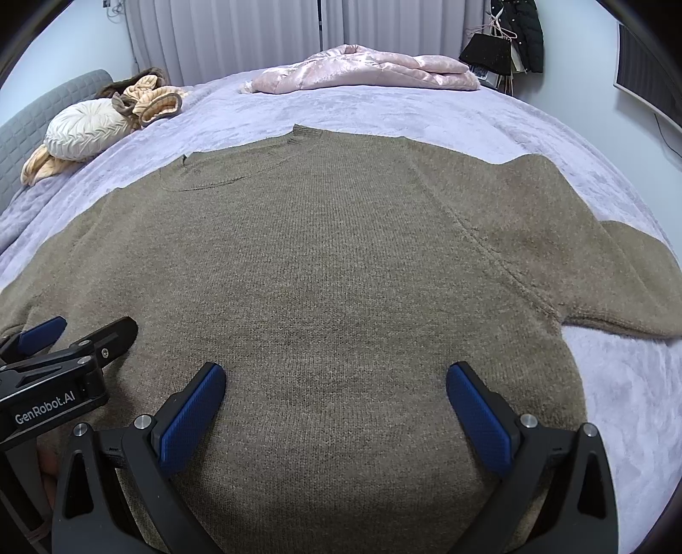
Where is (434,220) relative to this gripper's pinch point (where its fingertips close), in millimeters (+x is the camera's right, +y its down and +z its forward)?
(58, -78, 13)

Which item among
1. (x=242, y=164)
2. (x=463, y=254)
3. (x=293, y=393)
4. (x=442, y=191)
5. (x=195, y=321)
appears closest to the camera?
(x=293, y=393)

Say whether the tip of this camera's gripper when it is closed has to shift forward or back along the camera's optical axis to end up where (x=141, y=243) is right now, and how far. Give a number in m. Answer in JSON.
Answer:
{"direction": "forward", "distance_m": 0.021}

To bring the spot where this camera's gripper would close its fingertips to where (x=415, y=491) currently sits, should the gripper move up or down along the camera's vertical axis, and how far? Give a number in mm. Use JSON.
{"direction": "down", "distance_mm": 27}

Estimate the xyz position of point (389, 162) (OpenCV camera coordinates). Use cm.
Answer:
(4.3, -10.0, 18.2)

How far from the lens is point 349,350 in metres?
0.097

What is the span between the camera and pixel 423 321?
103 millimetres

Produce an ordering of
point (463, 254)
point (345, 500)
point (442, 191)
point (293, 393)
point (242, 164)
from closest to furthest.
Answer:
point (345, 500)
point (293, 393)
point (463, 254)
point (442, 191)
point (242, 164)

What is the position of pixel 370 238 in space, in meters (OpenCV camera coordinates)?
(0.019, -0.028, 0.134)

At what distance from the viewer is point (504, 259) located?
0.123 meters

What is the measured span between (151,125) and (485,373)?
79.0cm

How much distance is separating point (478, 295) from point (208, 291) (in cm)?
12.8

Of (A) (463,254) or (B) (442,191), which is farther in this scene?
(B) (442,191)

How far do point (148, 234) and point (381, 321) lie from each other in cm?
17.3

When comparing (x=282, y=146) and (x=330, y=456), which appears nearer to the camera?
(x=330, y=456)

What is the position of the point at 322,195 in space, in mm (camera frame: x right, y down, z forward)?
(-8, -61, 159)

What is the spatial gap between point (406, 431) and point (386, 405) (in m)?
0.012

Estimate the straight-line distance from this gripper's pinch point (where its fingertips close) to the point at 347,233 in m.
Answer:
0.068

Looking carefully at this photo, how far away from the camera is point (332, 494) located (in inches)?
2.53

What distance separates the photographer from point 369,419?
80 mm

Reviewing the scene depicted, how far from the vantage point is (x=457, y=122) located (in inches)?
10.55

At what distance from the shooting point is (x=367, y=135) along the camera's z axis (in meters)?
0.213

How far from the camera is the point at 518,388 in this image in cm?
8.0

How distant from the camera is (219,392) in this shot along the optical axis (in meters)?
0.087

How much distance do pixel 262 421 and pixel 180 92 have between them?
43.09 inches

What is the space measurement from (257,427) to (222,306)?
2.23 inches
